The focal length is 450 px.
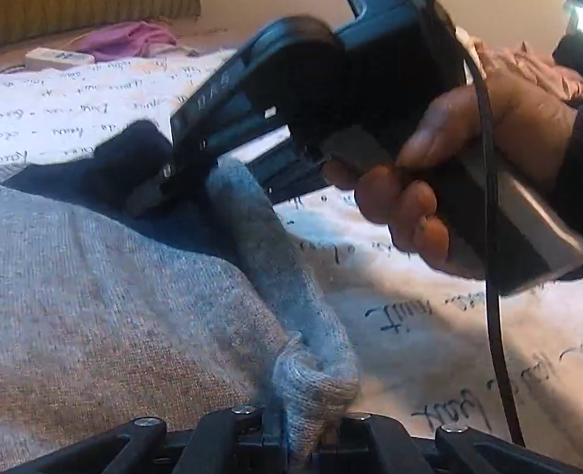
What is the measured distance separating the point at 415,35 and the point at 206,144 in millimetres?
102

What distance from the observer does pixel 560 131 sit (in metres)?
0.143

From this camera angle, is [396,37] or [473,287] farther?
[473,287]

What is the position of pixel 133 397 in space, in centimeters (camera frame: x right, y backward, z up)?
(-5.1, -13.0, -5.0)

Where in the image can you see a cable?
(492, 309)

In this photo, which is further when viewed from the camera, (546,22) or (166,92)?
(546,22)

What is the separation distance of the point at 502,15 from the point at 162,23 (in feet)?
4.582

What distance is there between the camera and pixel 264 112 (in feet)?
0.606

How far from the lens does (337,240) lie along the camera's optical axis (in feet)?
0.916

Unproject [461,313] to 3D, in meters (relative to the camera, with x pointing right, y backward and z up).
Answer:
(0.096, -0.236, -0.041)

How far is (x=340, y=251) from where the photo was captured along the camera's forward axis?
269mm

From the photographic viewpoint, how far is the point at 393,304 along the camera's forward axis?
23.5cm

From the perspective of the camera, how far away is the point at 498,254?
0.143 m

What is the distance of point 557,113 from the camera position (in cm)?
14.5

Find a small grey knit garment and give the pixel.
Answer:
[33, 308]

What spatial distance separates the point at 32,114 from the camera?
15.92 inches

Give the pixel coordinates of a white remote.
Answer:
[56, 59]

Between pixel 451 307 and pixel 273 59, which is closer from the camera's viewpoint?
pixel 273 59

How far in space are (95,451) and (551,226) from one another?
14.7 centimetres

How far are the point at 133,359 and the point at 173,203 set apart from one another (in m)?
0.112
